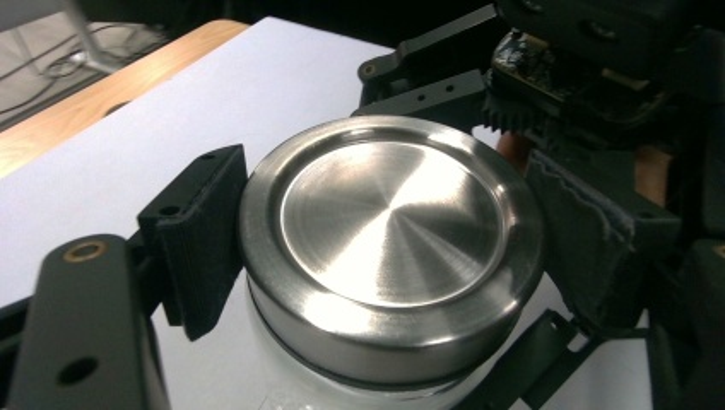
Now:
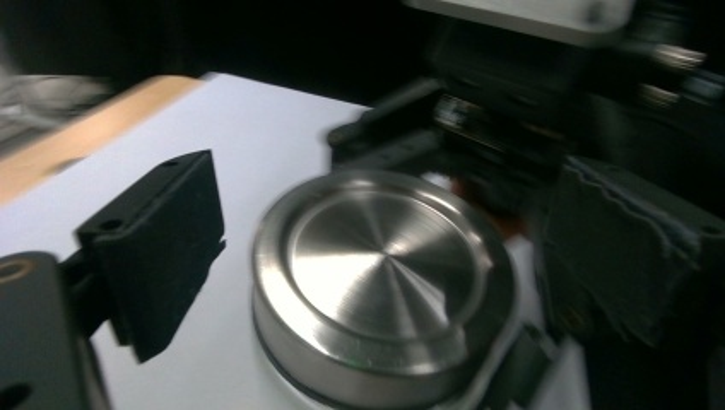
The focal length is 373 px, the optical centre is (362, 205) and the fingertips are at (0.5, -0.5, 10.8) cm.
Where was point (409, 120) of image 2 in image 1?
[457, 55]
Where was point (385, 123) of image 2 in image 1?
[427, 56]
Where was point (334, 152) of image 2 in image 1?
[365, 88]
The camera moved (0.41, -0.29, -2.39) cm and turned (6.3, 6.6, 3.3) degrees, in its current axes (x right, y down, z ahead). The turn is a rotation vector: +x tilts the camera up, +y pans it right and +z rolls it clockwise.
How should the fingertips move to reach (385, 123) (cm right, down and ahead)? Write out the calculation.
Match in image 1: (427, 56)
Lens distortion: small
Without the rotation = (427, 56) rotated by (-6.3, -6.6, -3.3) degrees = (375, 101)
Disparity in y = 101 − 123 = -22 px
Pixels from centre = 101 − 205 = -104 px
Depth = (focal length × move down − pixels from centre × move ahead) / disparity = (373 × (-0.29) − (-104) × (-2.39)) / (-22) = (-108.17 − 248.56) / (-22) = -356.73 / (-22) = 16.2 cm
Right of the camera = (x − centre x) × depth / focal length = (385 − 362) × 16.2 / 373 = 1.0 cm
Down from the camera = (y − centre y) × depth / focal length = (123 − 205) × 16.2 / 373 = -3.6 cm
From the fingertips = (right, down, depth) − fingertips = (1.0, -3.6, 16.2) − (0.5, -0.5, 10.8) = (0.5, -3.1, 5.4) cm
Is that point where the fingertips would close? no
